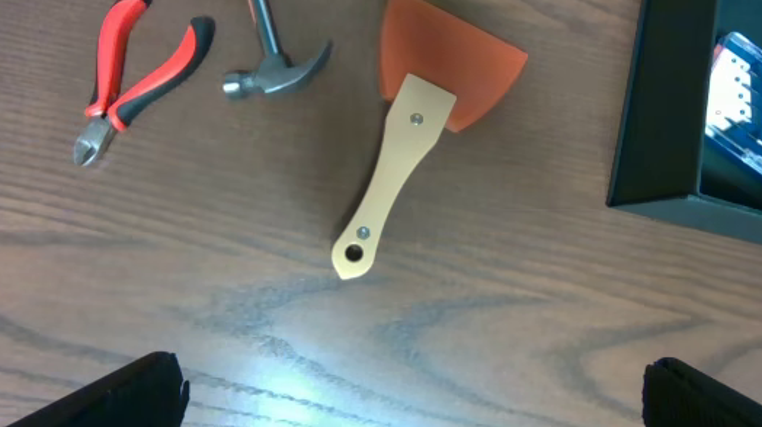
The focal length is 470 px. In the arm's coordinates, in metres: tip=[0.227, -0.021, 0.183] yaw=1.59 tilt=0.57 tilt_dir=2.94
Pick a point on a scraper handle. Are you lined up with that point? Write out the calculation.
Scraper handle: pixel (419, 114)
Where the gripper would land: (367, 302)
Offset right in the image ≈ 0.027 m
Offset up in the image ≈ 0.113 m
Image right, in the arm's axes = (cos(yaw), sin(yaw)) = (cos(1.59), sin(1.59)) = (-0.019, 1.000)
Image up, in the arm's axes = (-sin(yaw), cos(yaw)) = (-1.000, -0.019)
Move = offset right × image right + offset up × image up = 0.027 × (-0.019, 1.000) + 0.113 × (-1.000, -0.019) = (-0.114, 0.025) m
New position = tip + move = (0.227, -0.021) + (-0.114, 0.025) = (0.113, 0.004) m
Distance to move = √((-0.114)² + 0.025²) = 0.117 m
Lined up (within 0.02 m)? 0.117 ≥ 0.02, so no
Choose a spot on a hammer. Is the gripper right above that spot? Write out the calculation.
Hammer: pixel (281, 77)
Where the gripper would land: (367, 302)
Offset right in the image ≈ -0.054 m
Offset up in the image ≈ 0.133 m
Image right, in the arm's axes = (cos(yaw), sin(yaw)) = (cos(1.59), sin(1.59)) = (-0.019, 1.000)
Image up, in the arm's axes = (-sin(yaw), cos(yaw)) = (-1.000, -0.019)
Move = offset right × image right + offset up × image up = -0.054 × (-0.019, 1.000) + 0.133 × (-1.000, -0.019) = (-0.132, -0.057) m
New position = tip + move = (0.227, -0.021) + (-0.132, -0.057) = (0.095, -0.078) m
Distance to move = √((-0.132)² + (-0.057)²) = 0.144 m
Lined up (within 0.02 m)? 0.144 ≥ 0.02, so no
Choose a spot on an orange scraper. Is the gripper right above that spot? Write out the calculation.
Orange scraper: pixel (448, 67)
Where the gripper would land: (367, 302)
Offset right in the image ≈ 0.047 m
Offset up in the image ≈ 0.147 m
Image right, in the arm's axes = (cos(yaw), sin(yaw)) = (cos(1.59), sin(1.59)) = (-0.019, 1.000)
Image up, in the arm's axes = (-sin(yaw), cos(yaw)) = (-1.000, -0.019)
Move = offset right × image right + offset up × image up = 0.047 × (-0.019, 1.000) + 0.147 × (-1.000, -0.019) = (-0.148, 0.044) m
New position = tip + move = (0.227, -0.021) + (-0.148, 0.044) = (0.079, 0.023) m
Distance to move = √((-0.148)² + 0.044²) = 0.154 m
Lined up (within 0.02 m)? 0.154 ≥ 0.02, so no
